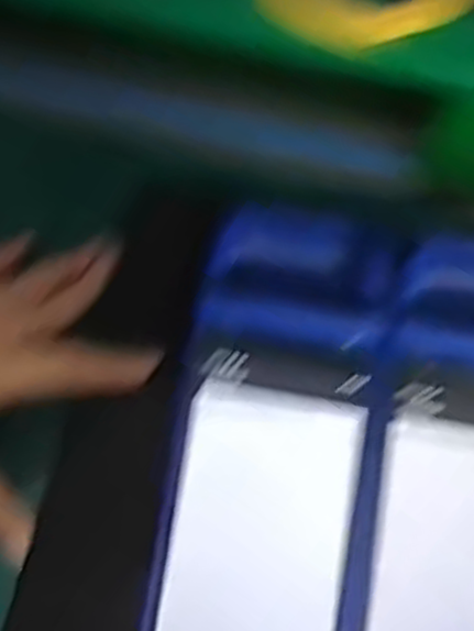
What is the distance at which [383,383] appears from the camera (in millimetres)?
364

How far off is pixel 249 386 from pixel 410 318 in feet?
0.246

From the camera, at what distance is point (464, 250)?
0.380 m

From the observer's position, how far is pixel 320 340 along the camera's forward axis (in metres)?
0.367

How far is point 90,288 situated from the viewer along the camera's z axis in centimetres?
41.9

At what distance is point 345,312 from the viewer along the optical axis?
371 mm

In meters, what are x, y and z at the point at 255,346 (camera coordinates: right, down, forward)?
(0.008, 0.013, 0.365)

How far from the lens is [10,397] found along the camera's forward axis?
1.250 feet

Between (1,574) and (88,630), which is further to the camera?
(1,574)

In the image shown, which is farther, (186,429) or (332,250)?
(332,250)

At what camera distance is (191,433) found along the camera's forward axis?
35.9 cm

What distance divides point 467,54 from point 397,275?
123mm

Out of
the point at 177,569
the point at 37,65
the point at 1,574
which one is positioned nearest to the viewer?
the point at 177,569

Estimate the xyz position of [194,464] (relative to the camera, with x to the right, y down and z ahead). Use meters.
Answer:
(-0.017, 0.060, 0.357)

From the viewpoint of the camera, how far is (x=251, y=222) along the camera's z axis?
395 mm

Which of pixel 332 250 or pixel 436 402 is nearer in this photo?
pixel 436 402

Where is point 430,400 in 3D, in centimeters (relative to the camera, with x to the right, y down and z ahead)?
(8.1, 3.5, 36.1)

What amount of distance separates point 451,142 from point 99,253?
18.2 cm

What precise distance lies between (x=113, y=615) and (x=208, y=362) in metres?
0.112

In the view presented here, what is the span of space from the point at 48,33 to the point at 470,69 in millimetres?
252

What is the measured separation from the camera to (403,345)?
367mm

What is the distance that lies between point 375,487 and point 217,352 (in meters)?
0.085

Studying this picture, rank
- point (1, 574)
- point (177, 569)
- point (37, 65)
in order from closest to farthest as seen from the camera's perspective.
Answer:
point (177, 569) < point (1, 574) < point (37, 65)
